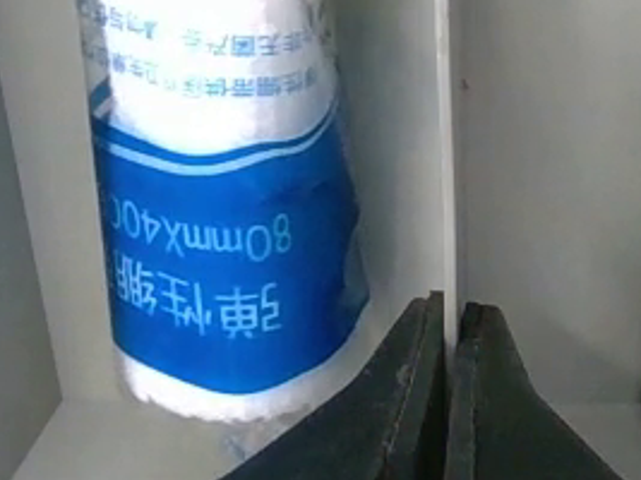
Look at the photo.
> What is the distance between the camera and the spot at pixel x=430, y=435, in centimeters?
10.1 centimeters.
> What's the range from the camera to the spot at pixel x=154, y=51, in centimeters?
11.8 centimeters.
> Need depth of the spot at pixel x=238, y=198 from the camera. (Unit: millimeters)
124 millimeters.
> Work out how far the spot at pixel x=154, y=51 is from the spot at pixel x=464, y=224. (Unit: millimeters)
58 millimeters.
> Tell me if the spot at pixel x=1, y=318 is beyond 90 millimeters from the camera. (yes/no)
Yes.
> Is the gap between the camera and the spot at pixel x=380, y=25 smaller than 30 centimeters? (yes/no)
Yes.
